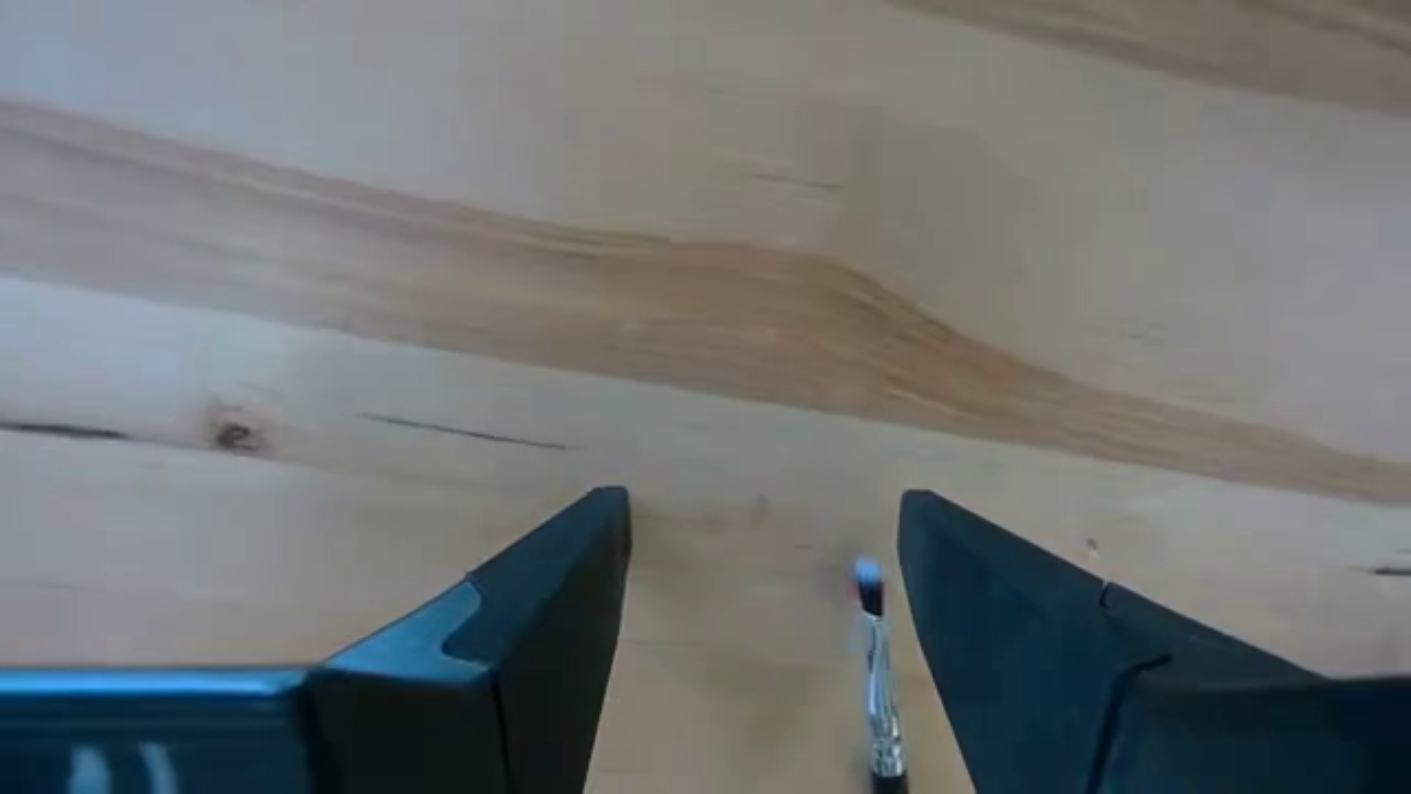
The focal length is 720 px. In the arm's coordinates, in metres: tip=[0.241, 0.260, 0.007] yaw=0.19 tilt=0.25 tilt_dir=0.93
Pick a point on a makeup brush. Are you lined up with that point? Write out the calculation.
Makeup brush: at (878, 698)
Where the gripper would land: (776, 529)
Gap right in the image ≈ 0.018 m
Gap up in the image ≈ -0.032 m
Image right, in the arm's axes = (cos(yaw), sin(yaw)) = (cos(0.19), sin(0.19)) = (0.982, 0.189)
Image up, in the arm's axes = (-sin(yaw), cos(yaw)) = (-0.189, 0.982)
Move = gap right × image right + gap up × image up = 0.018 × (0.982, 0.189) + (-0.032) × (-0.189, 0.982) = (0.024, -0.028) m
Target = tip + move = (0.241, 0.260) + (0.024, -0.028) = (0.265, 0.232) m
Distance to move = √(0.024² + (-0.028)²) = 0.037 m
Lined up (within 0.02 m)? 0.037 ≥ 0.02, so no
